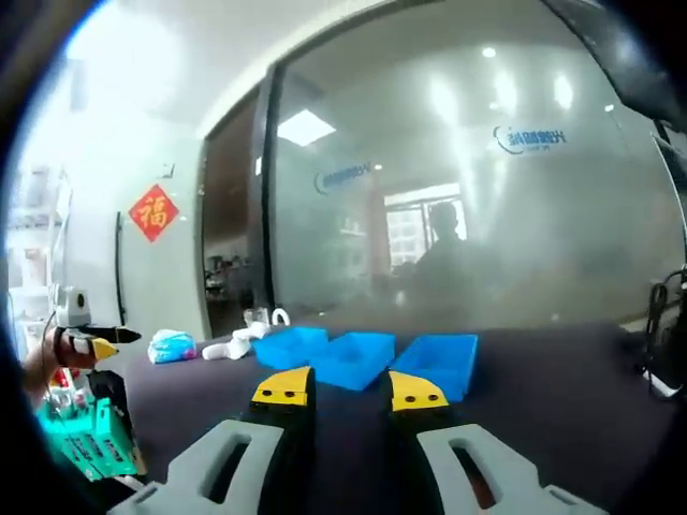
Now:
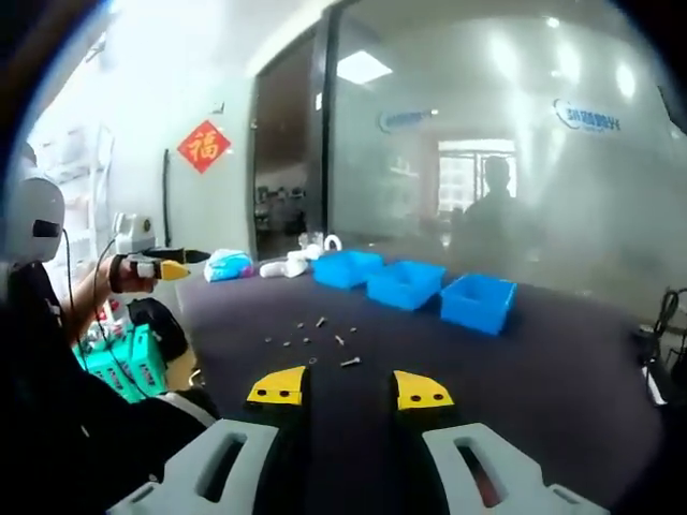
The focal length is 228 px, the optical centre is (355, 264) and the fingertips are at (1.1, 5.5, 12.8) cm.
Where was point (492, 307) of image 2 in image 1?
[453, 371]
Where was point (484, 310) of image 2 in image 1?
[445, 376]
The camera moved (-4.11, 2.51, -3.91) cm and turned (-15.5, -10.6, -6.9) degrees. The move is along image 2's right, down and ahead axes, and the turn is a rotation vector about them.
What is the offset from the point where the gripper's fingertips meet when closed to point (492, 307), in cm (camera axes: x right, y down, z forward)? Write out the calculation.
In image 1: (453, 371)
Lens distortion: too large to triangulate
Depth by eye ≈ 30.4 cm
Right of the camera ≈ 21.1 cm
Down from the camera ≈ 6.6 cm
Offset = (right, down, depth) − fingertips = (21.1, 6.6, 30.4) − (1.1, 5.5, 12.8) = (20.0, 1.1, 17.6) cm
Between the fingers? no
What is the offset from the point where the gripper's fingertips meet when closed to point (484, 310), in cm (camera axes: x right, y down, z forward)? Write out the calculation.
In image 1: (445, 376)
Lens distortion: too large to triangulate
Depth by eye ≈ 31.3 cm
Right of the camera ≈ 20.2 cm
Down from the camera ≈ 7.2 cm
Offset = (right, down, depth) − fingertips = (20.2, 7.2, 31.3) − (1.1, 5.5, 12.8) = (19.1, 1.7, 18.5) cm
Between the fingers? no
